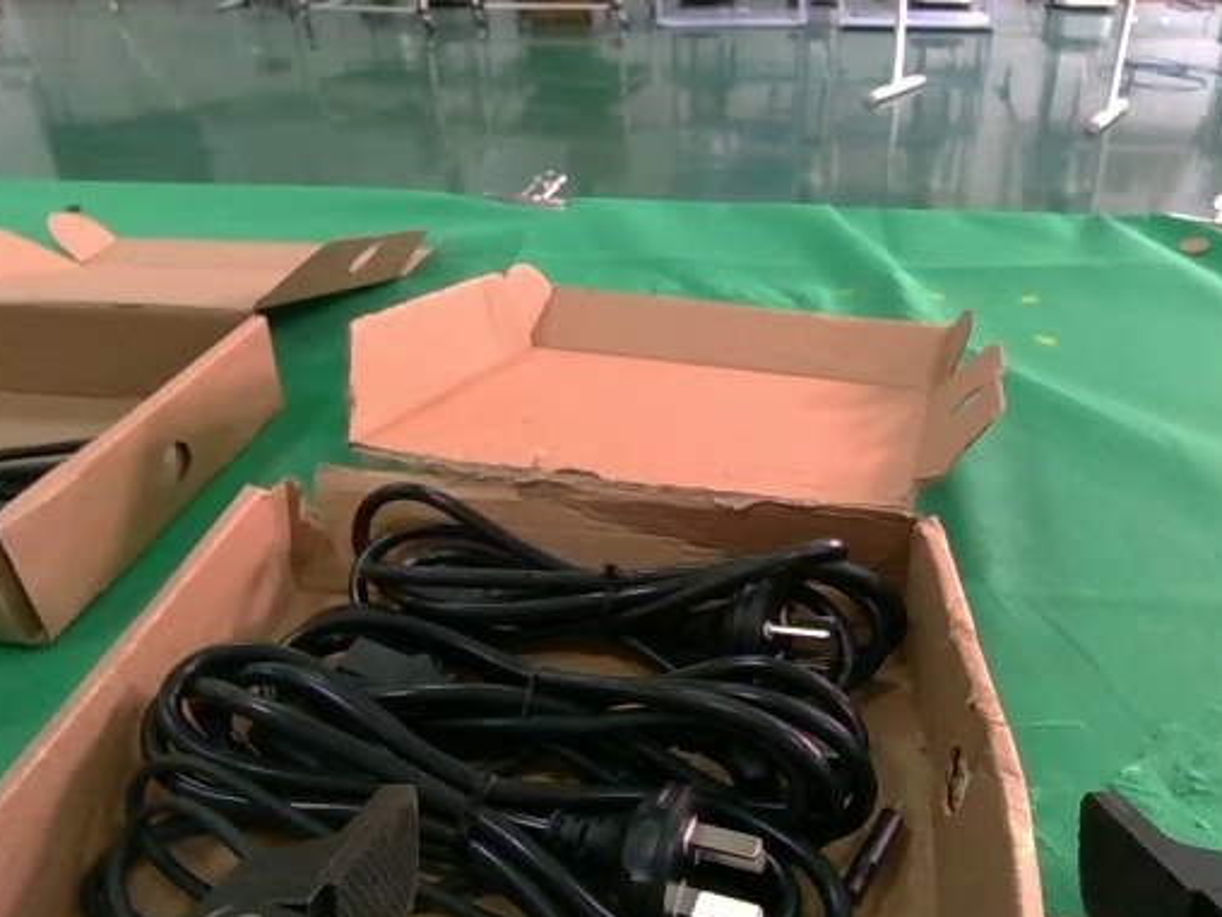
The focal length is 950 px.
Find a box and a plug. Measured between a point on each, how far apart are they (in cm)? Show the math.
Box: at (128, 345), depth ≈ 47.5 cm
Plug: at (648, 850), depth ≈ 22.8 cm
Gap in the image plane ≈ 31.8 cm
Depth gap = 47.5 - 22.8 = 24.7 cm
Total distance = √(gap in the image plane² + depth gap²) = √(31.8² + 24.7²) = 40.3 cm
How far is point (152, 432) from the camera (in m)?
0.382
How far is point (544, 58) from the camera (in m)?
4.602
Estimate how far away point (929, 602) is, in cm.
28.5
